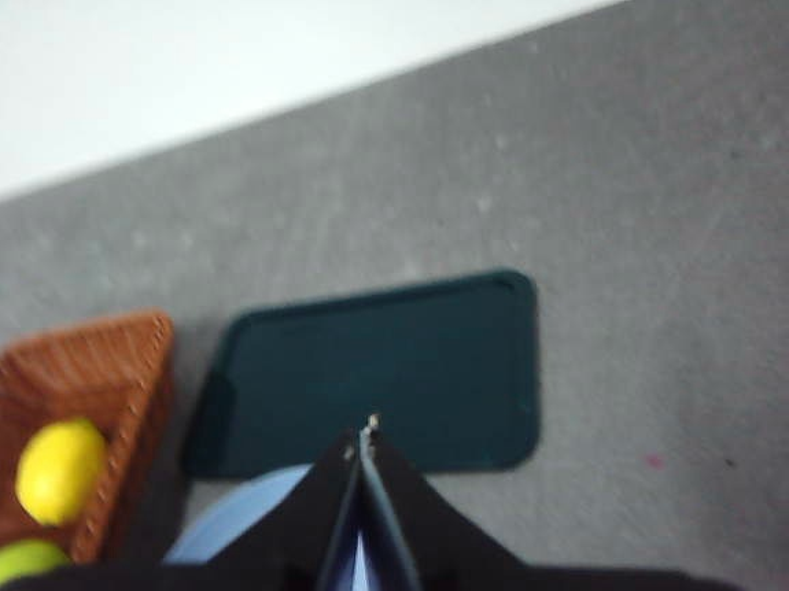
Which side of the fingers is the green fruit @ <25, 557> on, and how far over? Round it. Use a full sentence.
The lateral move that lines the hand up with the green fruit @ <25, 557> is 8 inches left.
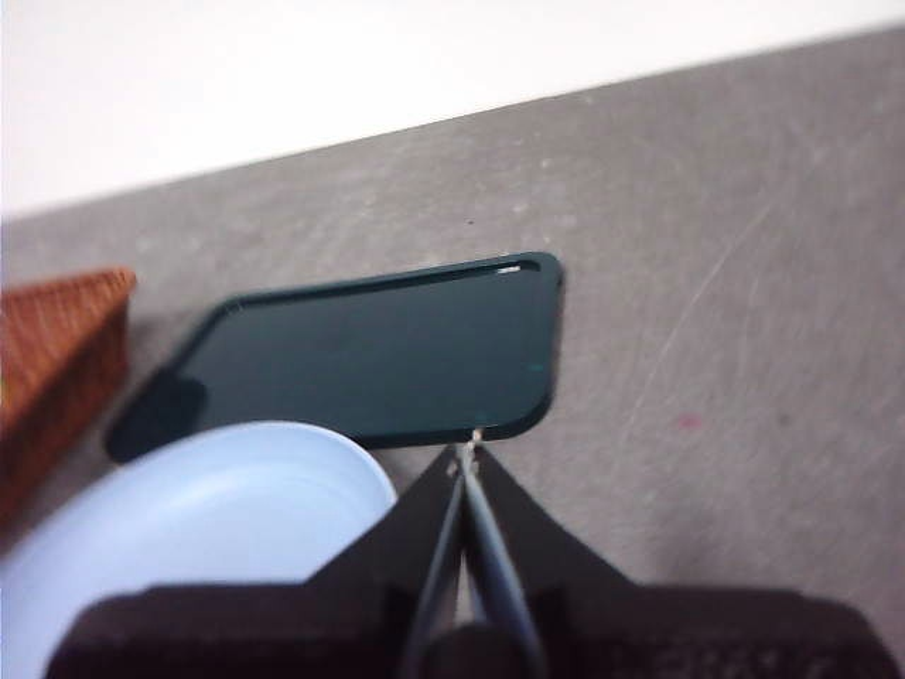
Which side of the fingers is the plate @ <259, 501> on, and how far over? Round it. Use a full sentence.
The lateral move that lines the hand up with the plate @ <259, 501> is 4 inches left.
